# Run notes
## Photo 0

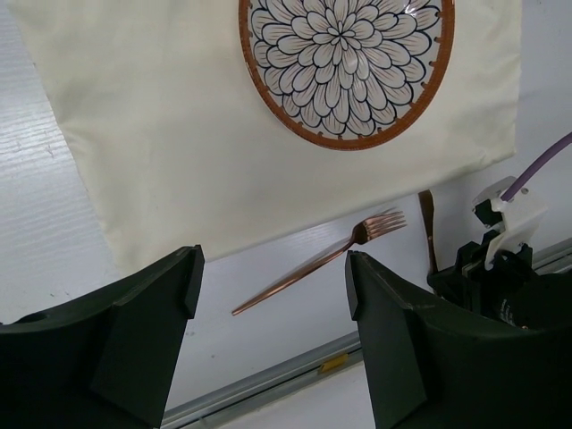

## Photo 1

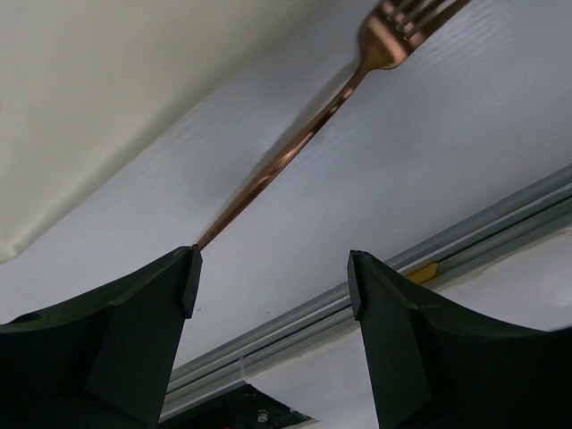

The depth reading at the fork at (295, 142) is eighteen centimetres.
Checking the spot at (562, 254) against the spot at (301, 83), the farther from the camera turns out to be the spot at (562, 254).
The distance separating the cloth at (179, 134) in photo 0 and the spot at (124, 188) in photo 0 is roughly seven centimetres.
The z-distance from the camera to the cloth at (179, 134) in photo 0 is thirty centimetres.
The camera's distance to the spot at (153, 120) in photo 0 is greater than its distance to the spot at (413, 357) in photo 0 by twenty-two centimetres.
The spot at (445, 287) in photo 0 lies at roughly forty-two centimetres from the camera.
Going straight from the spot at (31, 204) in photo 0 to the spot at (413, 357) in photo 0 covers thirty-two centimetres.
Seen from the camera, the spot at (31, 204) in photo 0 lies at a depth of twenty-eight centimetres.
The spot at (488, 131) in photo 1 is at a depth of nineteen centimetres.
